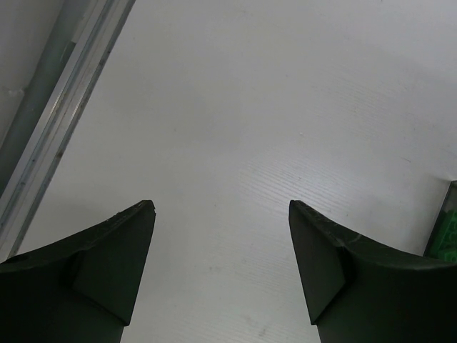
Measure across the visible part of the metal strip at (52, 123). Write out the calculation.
Real size ≈ 4.0 cm
Endpoints: (40, 118), (72, 132)
Size in the image = √((72 - 40)² + (132 - 118)²) = 35 px
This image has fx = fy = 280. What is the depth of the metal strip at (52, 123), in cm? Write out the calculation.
Depth = focal length × real size / size in the image = 280 × 4.0 / 35 = 32.0 cm
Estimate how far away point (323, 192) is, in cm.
34.7
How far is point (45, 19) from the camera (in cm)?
32.0
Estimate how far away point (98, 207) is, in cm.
30.7
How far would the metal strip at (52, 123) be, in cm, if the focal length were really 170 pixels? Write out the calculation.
Depth = focal length × real size / size in the image = 170 × 4.0 / 35 = 19.4 cm
